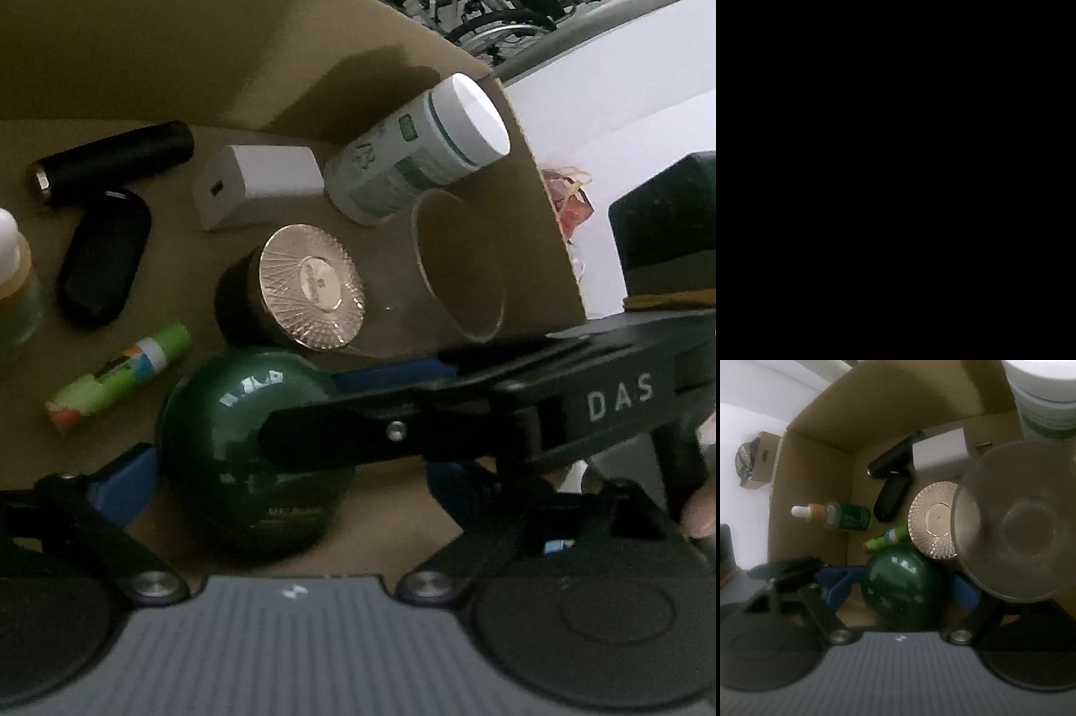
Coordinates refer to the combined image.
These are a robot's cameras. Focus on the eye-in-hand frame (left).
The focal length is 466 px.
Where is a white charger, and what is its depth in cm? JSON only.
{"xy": [258, 191], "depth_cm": 21.1}
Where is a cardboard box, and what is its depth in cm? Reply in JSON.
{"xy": [41, 44], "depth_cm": 14.2}
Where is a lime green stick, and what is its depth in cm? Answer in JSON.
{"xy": [121, 380], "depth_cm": 18.4}
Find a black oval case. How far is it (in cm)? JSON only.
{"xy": [102, 257], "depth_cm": 19.1}
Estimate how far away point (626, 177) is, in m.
1.159
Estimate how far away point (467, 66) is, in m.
0.233
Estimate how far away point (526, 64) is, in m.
1.166
